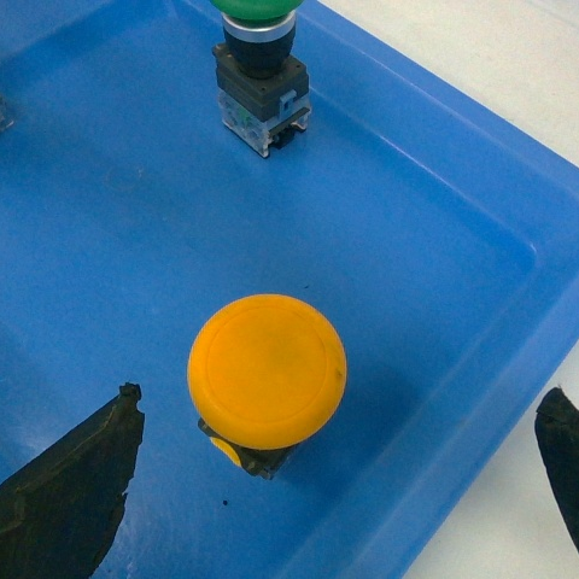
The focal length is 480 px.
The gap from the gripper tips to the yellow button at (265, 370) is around 0.02 meters.
